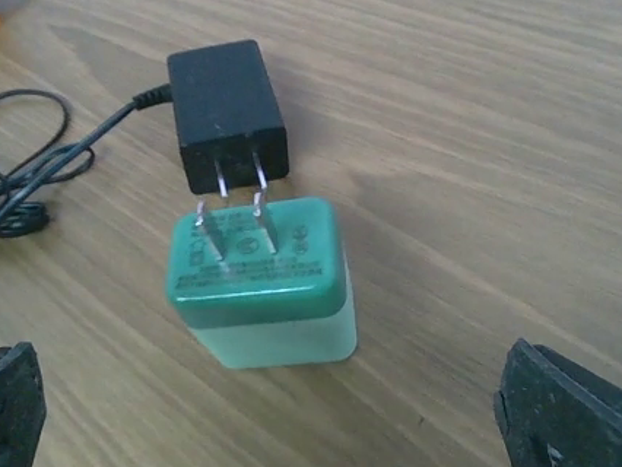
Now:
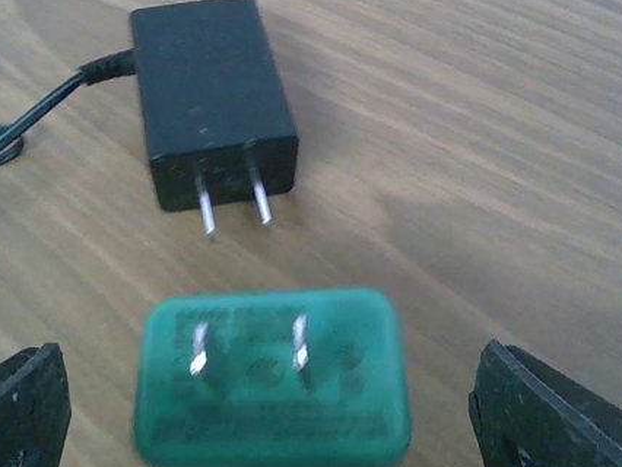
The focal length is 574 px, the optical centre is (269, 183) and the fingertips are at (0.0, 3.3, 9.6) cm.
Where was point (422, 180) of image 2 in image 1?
[385, 160]
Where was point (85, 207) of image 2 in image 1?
[138, 199]
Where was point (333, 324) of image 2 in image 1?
[290, 216]
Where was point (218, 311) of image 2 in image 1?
[219, 216]
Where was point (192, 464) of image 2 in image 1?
[200, 301]
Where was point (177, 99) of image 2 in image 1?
[199, 109]
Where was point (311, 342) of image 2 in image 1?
[275, 225]
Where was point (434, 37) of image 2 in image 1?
[396, 61]
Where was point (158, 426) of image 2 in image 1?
[180, 281]
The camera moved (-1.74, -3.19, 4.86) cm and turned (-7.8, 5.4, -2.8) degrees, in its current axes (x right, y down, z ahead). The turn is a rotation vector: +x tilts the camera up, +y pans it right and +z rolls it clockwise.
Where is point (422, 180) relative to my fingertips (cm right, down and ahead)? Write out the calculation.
Same point in image 1: (385, 160)
Lens distortion: small
With the camera's turn undone = (385, 160) rotated by (7.8, -5.4, 2.8) degrees = (334, 86)
Parallax in y = 86 - 180 = -94 px
Pixels from centre = 86 - 183 = -97 px
Depth = (focal length · move down - pixels from centre · move ahead) / parallax = (574 · (-3.19) - (-97) · 4.86) / (-94) = (-1831.06 - (-471.42)) / (-94) = -1359.64 / (-94) = 14.5 cm
Right of the camera = (x - centre x) · depth / focal length = (422 - 269) · 14.5 / 574 = 3.9 cm
Down from the camera = (y - centre y) · depth / focal length = (180 - 183) · 14.5 / 574 = -0.1 cm
From the fingertips = (right, down, depth) - fingertips = (3.9, -0.1, 14.5) - (0.0, 3.3, 9.6) = (3.9, -3.4, 4.9) cm
Between the fingers? no
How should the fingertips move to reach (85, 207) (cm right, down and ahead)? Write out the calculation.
Same point in image 1: (138, 199)
Lens distortion: small
With the camera's turn undone = (138, 199) rotated by (7.8, -5.4, 2.8) degrees = (80, 112)
Parallax in y = 112 - 207 = -95 px
Pixels from centre = 112 - 183 = -71 px
Depth = (focal length · move down - pixels from centre · move ahead) / parallax = (574 · (-3.19) - (-71) · 4.86) / (-95) = (-1831.06 - (-345.06)) / (-95) = -1486 / (-95) = 15.6 cm
Right of the camera = (x - centre x) · depth / focal length = (85 - 269) · 15.6 / 574 = -5.0 cm
Down from the camera = (y - centre y) · depth / focal length = (207 - 183) · 15.6 / 574 = 0.7 cm
From the fingertips = (right, down, depth) - fingertips = (-5.0, 0.7, 15.6) - (0.0, 3.3, 9.6) = (-5.0, -2.6, 6.0) cm
Between the fingers? no
